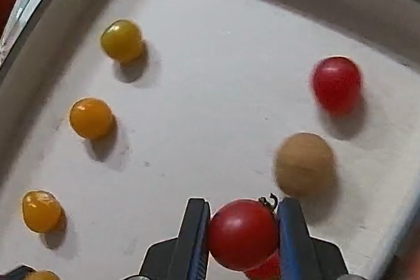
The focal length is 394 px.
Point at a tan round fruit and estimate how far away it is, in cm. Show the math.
Position in the image: (304, 165)
Edges: (304, 199), (306, 132)
Size in the image = sqrt((306 - 304)^2 + (199 - 132)^2) = 67 px
Actual size: about 2.6 cm
Distance = focal length * actual size / size in the image = 394 * 2.6 / 67 = 15.3 cm
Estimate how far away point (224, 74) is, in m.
0.187
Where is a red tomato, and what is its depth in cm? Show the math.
Position in the image: (243, 234)
Edges: (243, 198), (243, 272)
Size in the image = 272 - 198 = 74 px
Actual size: about 2.2 cm
Distance = focal length * actual size / size in the image = 394 * 2.2 / 74 = 11.7 cm
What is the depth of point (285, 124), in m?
0.173
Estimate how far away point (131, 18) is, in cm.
21.3
